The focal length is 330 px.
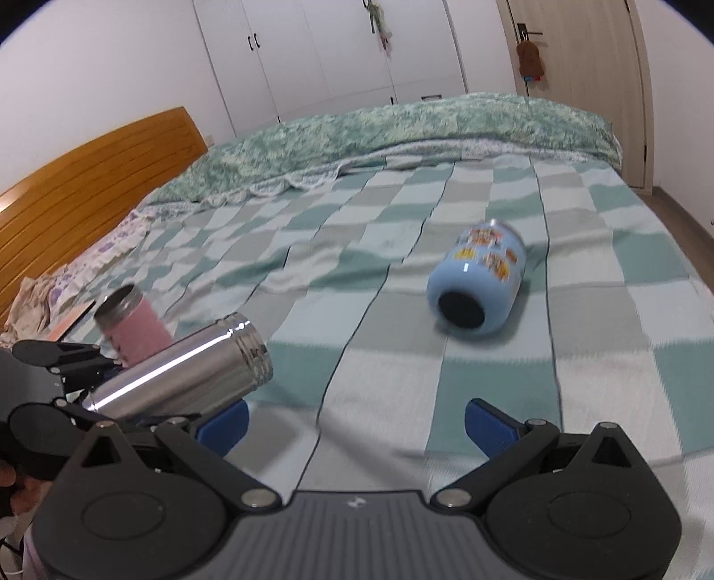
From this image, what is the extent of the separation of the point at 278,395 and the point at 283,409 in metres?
0.020

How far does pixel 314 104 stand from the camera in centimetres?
185.9

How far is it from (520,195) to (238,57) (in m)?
2.365

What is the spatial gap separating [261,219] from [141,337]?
19.72 inches

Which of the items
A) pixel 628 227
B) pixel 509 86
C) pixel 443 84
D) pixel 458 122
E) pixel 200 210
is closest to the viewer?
pixel 628 227

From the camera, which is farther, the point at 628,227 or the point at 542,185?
the point at 542,185

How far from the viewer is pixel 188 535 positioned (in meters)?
0.042

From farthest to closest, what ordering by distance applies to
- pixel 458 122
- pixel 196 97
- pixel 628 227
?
1. pixel 196 97
2. pixel 458 122
3. pixel 628 227

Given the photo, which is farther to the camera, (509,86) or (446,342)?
(509,86)

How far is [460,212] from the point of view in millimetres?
525

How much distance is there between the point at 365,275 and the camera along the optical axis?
0.429 metres

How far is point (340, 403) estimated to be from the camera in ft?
0.910

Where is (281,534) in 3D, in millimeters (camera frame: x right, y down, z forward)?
(-13, 36, 47)

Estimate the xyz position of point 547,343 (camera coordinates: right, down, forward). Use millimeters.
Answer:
(168, 20, 264)

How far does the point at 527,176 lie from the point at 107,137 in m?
1.924

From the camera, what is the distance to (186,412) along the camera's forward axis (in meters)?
0.191

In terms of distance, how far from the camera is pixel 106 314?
32.2 centimetres

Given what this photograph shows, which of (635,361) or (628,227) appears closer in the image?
(635,361)

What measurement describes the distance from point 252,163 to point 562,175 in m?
1.013

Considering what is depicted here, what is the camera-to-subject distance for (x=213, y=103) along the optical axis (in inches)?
75.54

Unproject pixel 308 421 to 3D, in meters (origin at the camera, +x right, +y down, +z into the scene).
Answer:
(-0.043, 0.084, 0.267)

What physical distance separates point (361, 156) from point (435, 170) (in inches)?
9.33

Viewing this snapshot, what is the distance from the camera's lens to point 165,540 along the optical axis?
0.130 ft
